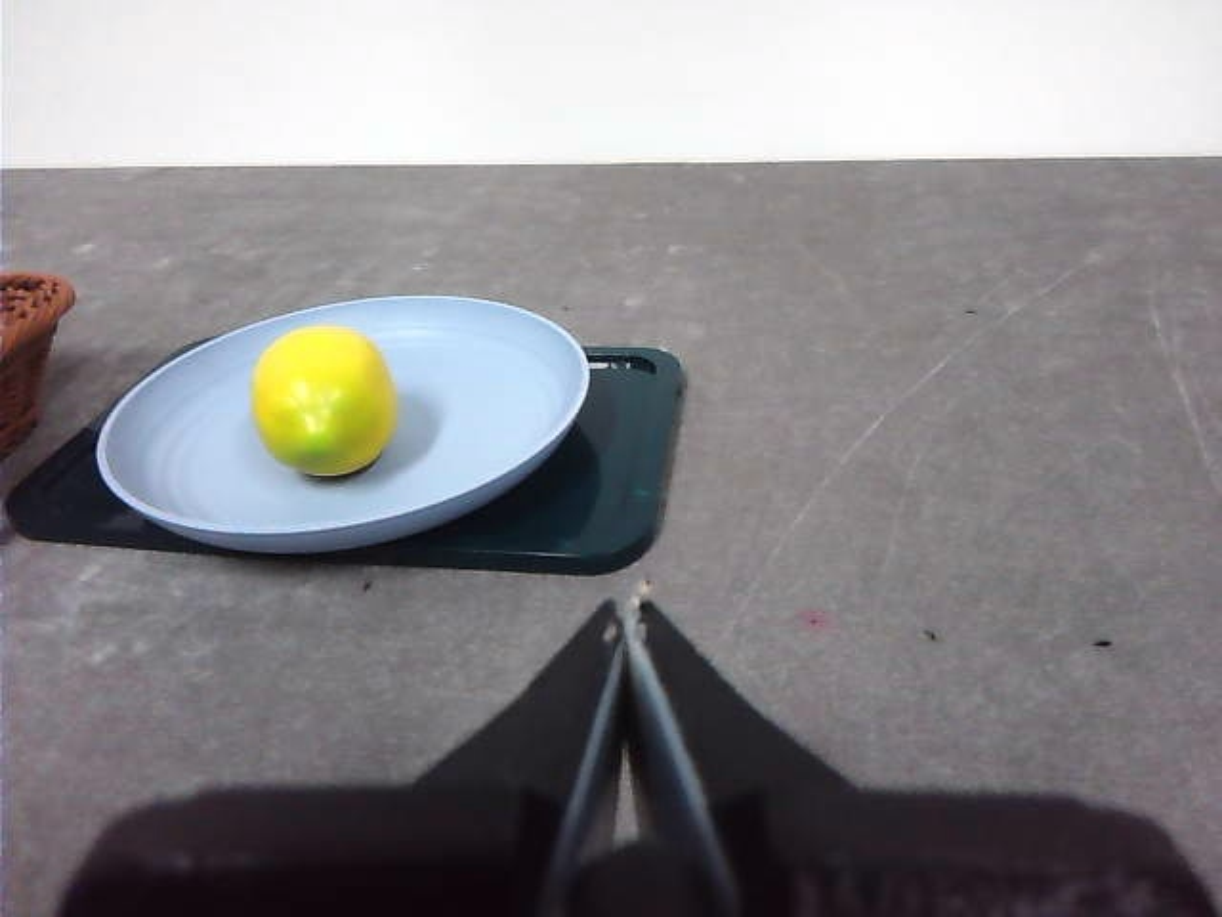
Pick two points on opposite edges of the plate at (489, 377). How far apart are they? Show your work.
Physical size ≈ 19.0 cm
Endpoints: (103, 481), (587, 369)
Size in the image = √((587 − 103)² + (481 − 369)²) = 497 px
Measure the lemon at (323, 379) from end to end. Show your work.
Physical size ≈ 6.1 cm
Endpoints: (323, 325), (323, 474)
Size in the image = 474 − 325 = 149 px
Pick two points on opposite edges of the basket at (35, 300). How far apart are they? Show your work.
Physical size ≈ 7.0 cm
Endpoints: (37, 274), (37, 421)
Size in the image = 421 − 274 = 147 px
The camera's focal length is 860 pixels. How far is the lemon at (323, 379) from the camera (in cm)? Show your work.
Distance from the camera = focal length × physical size / size in the image = 860 × 6.1 / 149 = 35.2 cm
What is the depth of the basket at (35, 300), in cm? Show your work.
Distance from the camera = focal length × physical size / size in the image = 860 × 7.0 / 147 = 41.0 cm
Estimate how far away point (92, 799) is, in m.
0.25
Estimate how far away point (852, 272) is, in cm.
53.1
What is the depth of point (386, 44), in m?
0.72
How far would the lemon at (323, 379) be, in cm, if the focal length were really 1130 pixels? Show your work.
Distance from the camera = focal length × physical size / size in the image = 1130 × 6.1 / 149 = 46.3 cm
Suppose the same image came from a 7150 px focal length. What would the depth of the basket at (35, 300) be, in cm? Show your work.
Distance from the camera = focal length × physical size / size in the image = 7150 × 7.0 / 147 = 340.5 cm
